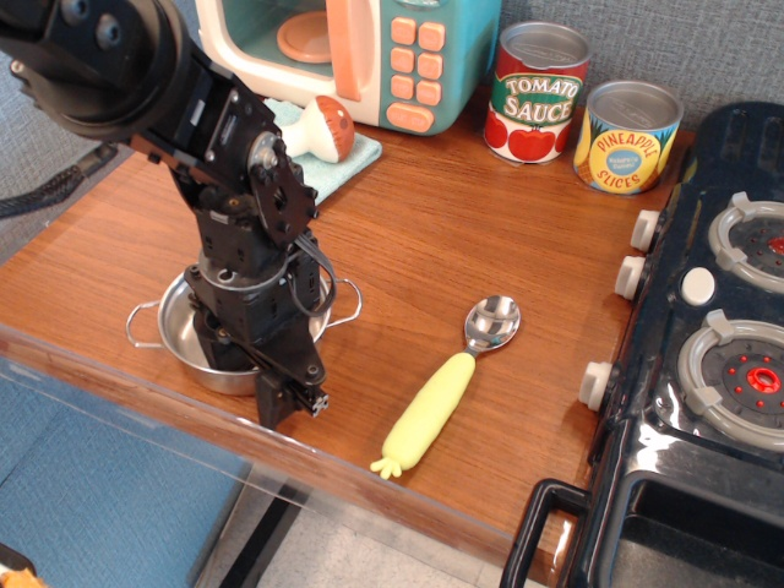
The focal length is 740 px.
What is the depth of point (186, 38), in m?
0.213
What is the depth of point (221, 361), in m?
0.408
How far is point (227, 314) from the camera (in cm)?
35.8
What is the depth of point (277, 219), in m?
0.308
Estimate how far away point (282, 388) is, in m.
0.366
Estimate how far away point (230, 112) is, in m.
0.255
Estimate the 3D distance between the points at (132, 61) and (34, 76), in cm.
2.7
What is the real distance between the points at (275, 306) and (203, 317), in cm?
5.5
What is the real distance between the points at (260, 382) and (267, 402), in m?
0.013
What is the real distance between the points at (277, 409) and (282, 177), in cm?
13.0
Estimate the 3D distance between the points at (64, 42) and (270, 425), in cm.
25.0
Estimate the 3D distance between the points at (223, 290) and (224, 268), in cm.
1.1
